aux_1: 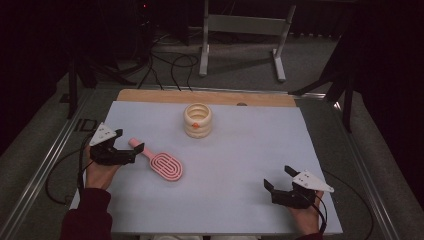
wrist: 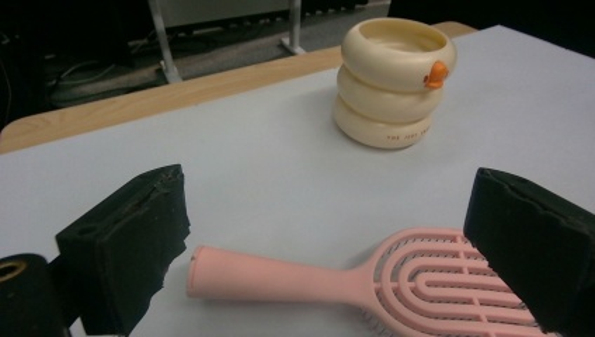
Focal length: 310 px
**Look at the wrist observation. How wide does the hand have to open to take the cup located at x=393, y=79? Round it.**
0.10 m

